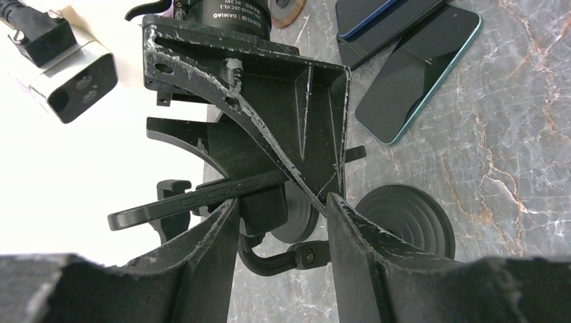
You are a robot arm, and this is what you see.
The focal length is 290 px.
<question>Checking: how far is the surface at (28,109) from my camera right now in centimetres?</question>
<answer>50.0</answer>
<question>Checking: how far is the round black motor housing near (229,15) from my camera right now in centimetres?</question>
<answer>17.0</answer>
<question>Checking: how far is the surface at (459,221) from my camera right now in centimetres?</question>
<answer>26.9</answer>
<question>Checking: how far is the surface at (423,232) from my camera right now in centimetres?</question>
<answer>28.4</answer>
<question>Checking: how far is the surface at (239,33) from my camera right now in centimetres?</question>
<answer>13.4</answer>
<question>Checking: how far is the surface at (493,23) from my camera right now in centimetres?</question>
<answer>25.9</answer>
